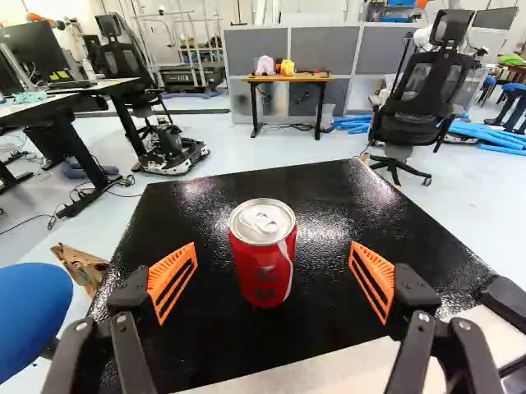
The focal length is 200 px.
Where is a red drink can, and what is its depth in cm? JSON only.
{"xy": [263, 252], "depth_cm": 14.4}
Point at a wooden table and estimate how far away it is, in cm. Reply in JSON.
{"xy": [288, 80], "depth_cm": 213.3}
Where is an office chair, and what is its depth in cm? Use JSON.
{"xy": [424, 89], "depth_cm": 129.0}
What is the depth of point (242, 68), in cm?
258.8
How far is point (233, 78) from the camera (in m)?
2.673
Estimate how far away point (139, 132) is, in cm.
254.2
